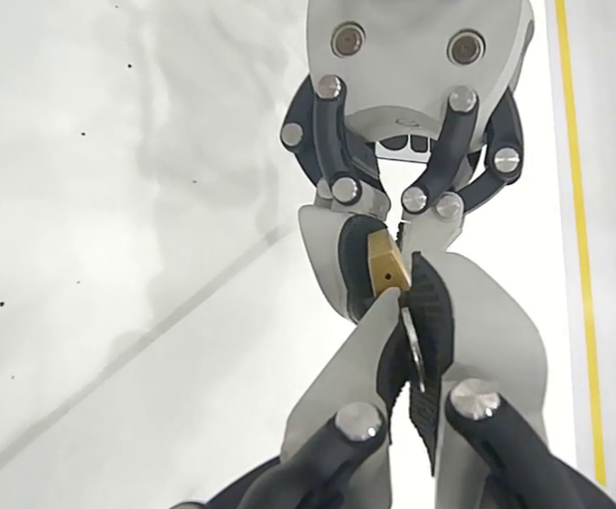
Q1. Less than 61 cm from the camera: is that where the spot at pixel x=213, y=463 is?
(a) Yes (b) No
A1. (a) Yes

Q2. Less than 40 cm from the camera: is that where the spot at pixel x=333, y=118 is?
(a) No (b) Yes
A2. (b) Yes

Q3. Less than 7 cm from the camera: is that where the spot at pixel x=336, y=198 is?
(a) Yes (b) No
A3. (b) No

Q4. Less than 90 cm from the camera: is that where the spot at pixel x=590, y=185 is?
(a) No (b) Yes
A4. (a) No

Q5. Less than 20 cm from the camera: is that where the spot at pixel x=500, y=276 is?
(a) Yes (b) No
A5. (b) No

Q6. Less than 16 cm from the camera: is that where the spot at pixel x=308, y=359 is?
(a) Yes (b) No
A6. (b) No

